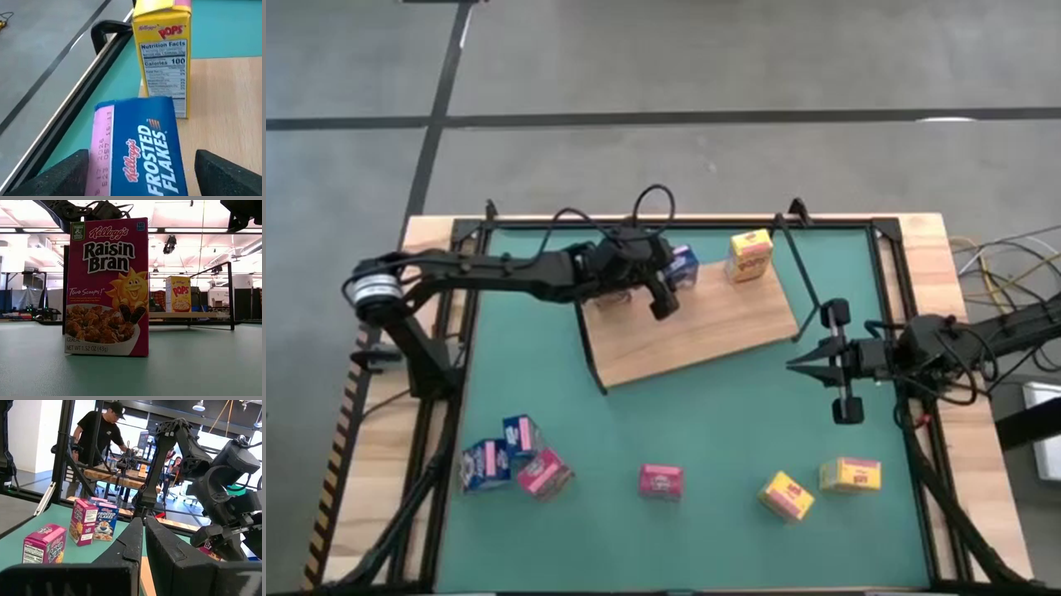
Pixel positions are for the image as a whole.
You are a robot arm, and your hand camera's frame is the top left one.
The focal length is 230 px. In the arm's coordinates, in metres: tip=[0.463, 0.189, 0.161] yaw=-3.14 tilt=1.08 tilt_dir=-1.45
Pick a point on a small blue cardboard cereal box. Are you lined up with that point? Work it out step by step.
Small blue cardboard cereal box: pixel (136, 177)
Where the gripper would land if lowered vertically: (143, 159)
Error right in the image ≈ -0.002 m
Error up in the image ≈ -0.016 m
Image right, in the arm's axes = (cos(yaw), sin(yaw)) = (cos(-3.14), sin(-3.14)) = (-1.000, -0.002)
Image up, in the arm's axes = (-sin(yaw), cos(yaw)) = (0.002, -1.000)
Move = error right × image right + error up × image up = -0.002 × (-1.000, -0.002) + (-0.016) × (0.002, -1.000) = (0.002, 0.016) m
Target = tip + move = (0.463, 0.189) + (0.002, 0.016) = (0.465, 0.205) m
Distance to move = √(0.002² + 0.016²) = 0.016 m
Lined up (within 0.02 m)? 0.016 < 0.02, so yes
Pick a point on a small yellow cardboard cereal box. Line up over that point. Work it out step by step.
Small yellow cardboard cereal box: pixel (162, 46)
Where the gripper would land if lowered vertically: (143, 159)
Error right in the image ≈ 0.020 m
Error up in the image ≈ 0.104 m
Image right, in the arm's axes = (cos(yaw), sin(yaw)) = (cos(-3.14), sin(-3.14)) = (-1.000, -0.002)
Image up, in the arm's axes = (-sin(yaw), cos(yaw)) = (0.002, -1.000)
Move = error right × image right + error up × image up = 0.020 × (-1.000, -0.002) + 0.104 × (0.002, -1.000) = (-0.020, -0.104) m
Target = tip + move = (0.463, 0.189) + (-0.020, -0.104) = (0.443, 0.085) m
Distance to move = √((-0.020)² + (-0.104)²) = 0.106 m
Already lined up (within 0.02 m)? 0.106 ≥ 0.02, so no
